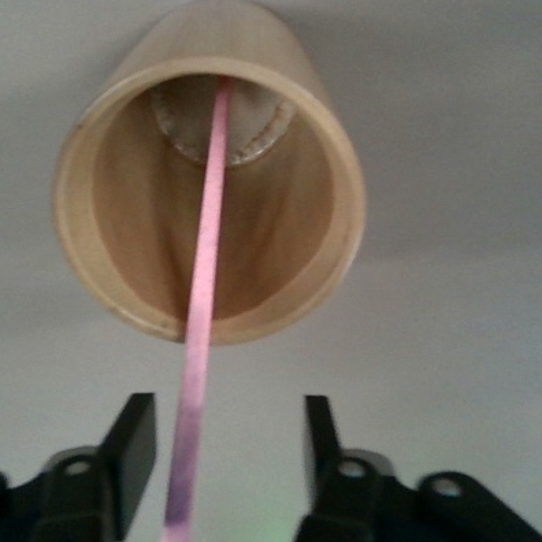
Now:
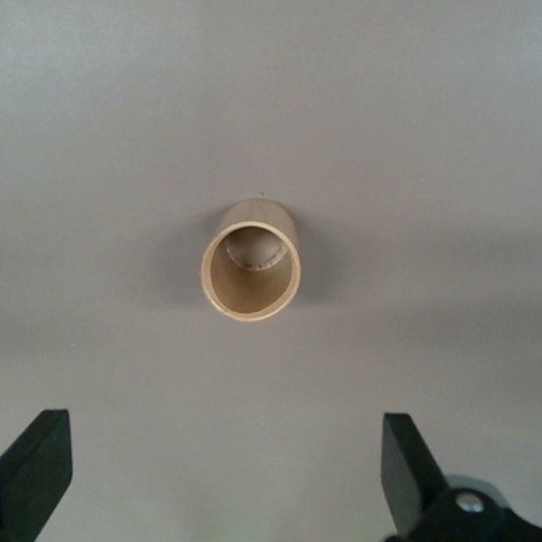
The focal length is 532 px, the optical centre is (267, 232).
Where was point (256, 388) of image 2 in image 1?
[267, 361]
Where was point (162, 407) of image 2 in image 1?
[112, 410]
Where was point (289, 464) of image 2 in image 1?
hidden
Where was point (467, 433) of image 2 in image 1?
out of view
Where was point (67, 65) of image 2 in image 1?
out of view
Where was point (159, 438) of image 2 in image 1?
hidden
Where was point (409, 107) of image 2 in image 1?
out of view
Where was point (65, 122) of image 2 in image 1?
out of view
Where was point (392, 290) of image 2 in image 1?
[514, 161]
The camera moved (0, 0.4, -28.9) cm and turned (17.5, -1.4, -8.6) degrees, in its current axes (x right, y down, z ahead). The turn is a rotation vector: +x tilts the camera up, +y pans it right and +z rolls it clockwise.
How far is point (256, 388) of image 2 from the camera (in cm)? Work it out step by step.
Match in image 1: (267, 361)
Lens distortion: small
Corrected for the turn = (267, 361) rotated by (-17.5, 1.4, 8.6) degrees = (246, 552)
Disparity in y = 552 - 388 = 164 px
Pixels from centre = 552 - 232 = 320 px
Depth = (focal length × move down - pixels from centre × move ahead) / disparity = (532 × 0.4 - 320 × (-28.9)) / 164 = (212.8 - (-9248)) / 164 = 9460.8 / 164 = 57.7 cm
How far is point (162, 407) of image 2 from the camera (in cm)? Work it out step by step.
Match in image 1: (112, 410)
Lens distortion: small
Corrected for the turn = (112, 410) rotated by (-17.5, 1.4, 8.6) degrees = (60, 585)
Disparity in y = 585 - 407 = 178 px
Pixels from centre = 585 - 232 = 353 px
Depth = (focal length × move down - pixels from centre × move ahead) / disparity = (532 × 0.4 - 353 × (-28.9)) / 178 = (212.8 - (-10201.7)) / 178 = 10414.5 / 178 = 58.5 cm
